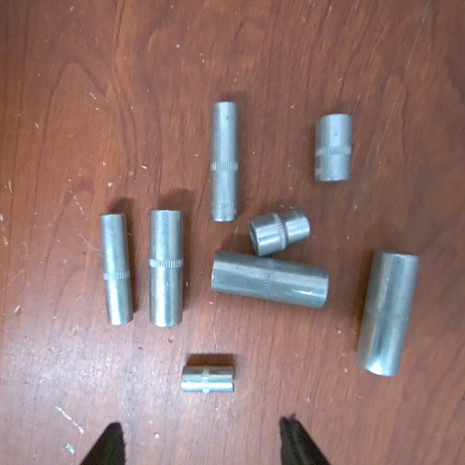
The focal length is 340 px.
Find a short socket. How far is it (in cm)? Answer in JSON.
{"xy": [277, 229], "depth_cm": 13.4}
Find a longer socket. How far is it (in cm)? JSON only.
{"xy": [164, 219], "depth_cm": 13.9}
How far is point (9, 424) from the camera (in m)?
0.171
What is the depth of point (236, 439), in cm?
16.1
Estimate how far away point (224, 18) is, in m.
0.140
